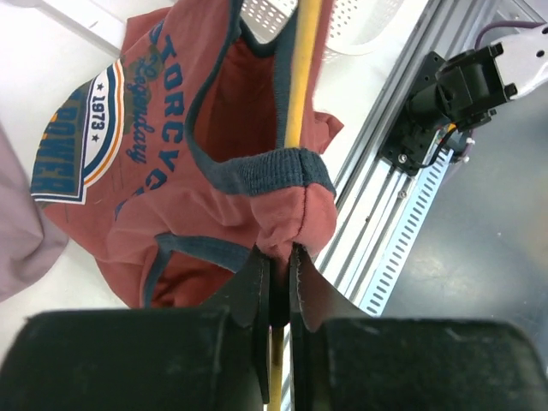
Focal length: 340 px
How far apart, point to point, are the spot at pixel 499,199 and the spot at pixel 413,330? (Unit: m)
0.636 meters
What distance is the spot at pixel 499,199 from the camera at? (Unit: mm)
557 millimeters
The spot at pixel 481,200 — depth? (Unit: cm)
54.5 centimeters
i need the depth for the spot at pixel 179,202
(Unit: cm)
23.4 centimeters
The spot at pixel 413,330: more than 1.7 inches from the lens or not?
no
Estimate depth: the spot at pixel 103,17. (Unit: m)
0.377 meters
